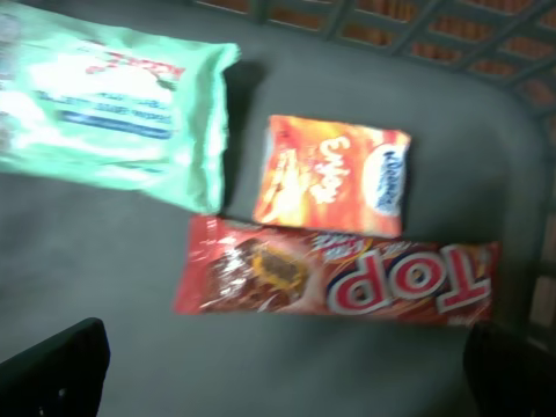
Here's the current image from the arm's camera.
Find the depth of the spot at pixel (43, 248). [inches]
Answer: Around 7.7 inches
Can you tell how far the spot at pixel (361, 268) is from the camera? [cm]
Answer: Around 19.6 centimeters
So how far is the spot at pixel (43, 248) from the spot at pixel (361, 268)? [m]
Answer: Around 0.166 meters
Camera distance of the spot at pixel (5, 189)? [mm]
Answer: Around 193 millimeters
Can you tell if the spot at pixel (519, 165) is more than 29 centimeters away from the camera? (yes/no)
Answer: No
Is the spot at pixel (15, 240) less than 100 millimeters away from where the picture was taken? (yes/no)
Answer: No
